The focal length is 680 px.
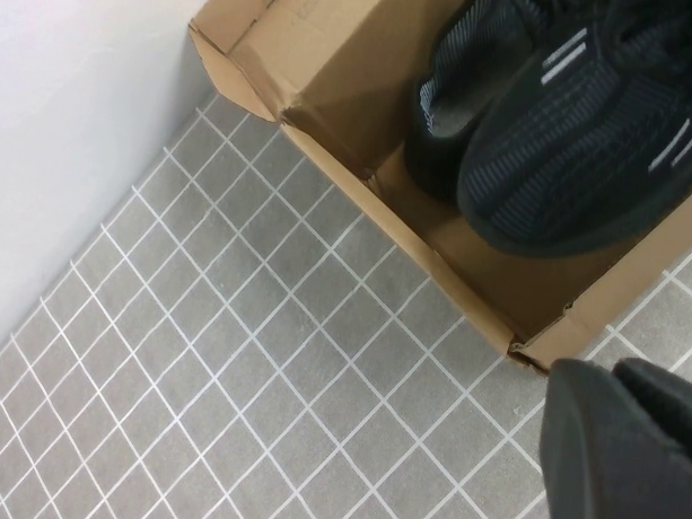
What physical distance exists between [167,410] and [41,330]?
0.182 metres

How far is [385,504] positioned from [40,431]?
35.3 cm

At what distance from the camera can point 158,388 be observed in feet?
1.947

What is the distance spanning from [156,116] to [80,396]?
267mm

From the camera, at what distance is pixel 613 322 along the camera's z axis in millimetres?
445

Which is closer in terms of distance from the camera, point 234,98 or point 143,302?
point 234,98

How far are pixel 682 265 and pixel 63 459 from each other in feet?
1.751

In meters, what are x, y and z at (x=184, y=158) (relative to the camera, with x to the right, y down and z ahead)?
(-0.151, -0.095, 0.644)

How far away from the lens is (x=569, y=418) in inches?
3.78

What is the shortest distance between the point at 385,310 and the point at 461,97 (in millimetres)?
166

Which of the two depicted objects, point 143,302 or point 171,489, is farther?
point 143,302

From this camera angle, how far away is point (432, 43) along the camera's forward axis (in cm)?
46.4

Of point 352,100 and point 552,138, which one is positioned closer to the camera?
point 552,138

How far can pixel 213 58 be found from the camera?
545 millimetres

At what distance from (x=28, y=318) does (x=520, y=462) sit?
1.628 feet

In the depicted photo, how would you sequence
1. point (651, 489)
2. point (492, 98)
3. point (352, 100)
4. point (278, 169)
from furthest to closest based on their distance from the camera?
point (278, 169) → point (352, 100) → point (492, 98) → point (651, 489)

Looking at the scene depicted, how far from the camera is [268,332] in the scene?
0.559 meters

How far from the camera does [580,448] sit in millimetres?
85

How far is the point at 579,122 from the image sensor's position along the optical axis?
0.324 m

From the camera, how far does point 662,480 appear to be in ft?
0.245

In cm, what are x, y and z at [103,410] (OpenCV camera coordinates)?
(-21.8, 13.6, 61.5)

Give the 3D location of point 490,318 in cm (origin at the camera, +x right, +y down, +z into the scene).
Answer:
(7.5, 3.1, 35.7)

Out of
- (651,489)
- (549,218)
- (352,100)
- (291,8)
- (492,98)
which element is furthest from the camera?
(291,8)
